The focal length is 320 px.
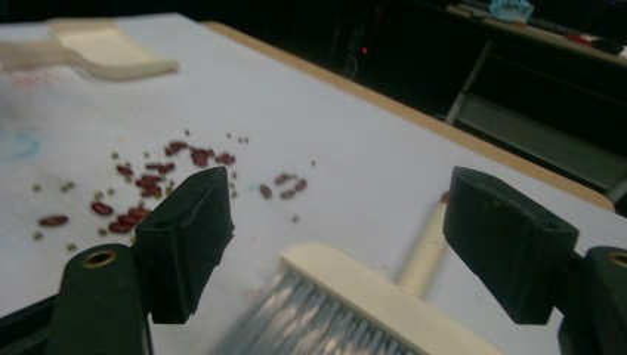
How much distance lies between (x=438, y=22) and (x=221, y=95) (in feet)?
3.28

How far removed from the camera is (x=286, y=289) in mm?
214

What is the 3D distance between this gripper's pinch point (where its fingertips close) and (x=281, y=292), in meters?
0.12

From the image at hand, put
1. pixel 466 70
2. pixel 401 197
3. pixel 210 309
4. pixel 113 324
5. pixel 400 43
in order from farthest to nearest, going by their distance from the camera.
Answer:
pixel 400 43 → pixel 466 70 → pixel 401 197 → pixel 210 309 → pixel 113 324

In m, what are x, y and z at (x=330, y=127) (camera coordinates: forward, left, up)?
(0.395, -0.021, 0.060)

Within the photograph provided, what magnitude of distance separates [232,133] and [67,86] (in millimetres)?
188

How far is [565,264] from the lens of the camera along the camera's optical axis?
2.58 inches

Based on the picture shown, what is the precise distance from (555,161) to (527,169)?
1.37 metres

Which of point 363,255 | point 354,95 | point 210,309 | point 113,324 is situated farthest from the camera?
point 354,95

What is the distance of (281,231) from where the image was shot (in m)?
0.25

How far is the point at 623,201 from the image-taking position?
1.42 meters

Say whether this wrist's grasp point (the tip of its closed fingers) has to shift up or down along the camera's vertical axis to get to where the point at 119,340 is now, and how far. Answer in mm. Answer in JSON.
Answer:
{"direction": "down", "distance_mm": 17}

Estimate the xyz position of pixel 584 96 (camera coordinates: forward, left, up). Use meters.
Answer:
(1.366, -1.164, 0.344)

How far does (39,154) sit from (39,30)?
0.929ft

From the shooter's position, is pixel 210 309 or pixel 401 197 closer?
pixel 210 309

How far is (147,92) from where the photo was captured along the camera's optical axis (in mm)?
368

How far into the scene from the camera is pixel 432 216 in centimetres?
30.6

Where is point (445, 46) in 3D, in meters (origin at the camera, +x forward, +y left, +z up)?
(1.608, -0.668, 0.657)

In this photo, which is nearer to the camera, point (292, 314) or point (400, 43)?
point (292, 314)

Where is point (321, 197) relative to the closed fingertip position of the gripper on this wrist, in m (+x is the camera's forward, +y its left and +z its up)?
(0.180, 0.001, -0.012)

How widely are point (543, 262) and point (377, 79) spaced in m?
2.01

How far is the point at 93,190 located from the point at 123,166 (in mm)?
33

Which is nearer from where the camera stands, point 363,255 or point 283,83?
point 363,255

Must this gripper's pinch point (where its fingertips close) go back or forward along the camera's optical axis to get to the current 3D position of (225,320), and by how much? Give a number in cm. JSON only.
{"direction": "forward", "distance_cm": 7.6}

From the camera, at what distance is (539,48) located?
40.44 inches

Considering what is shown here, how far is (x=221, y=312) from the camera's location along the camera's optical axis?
19.1 cm

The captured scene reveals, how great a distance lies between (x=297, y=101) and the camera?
43.3cm
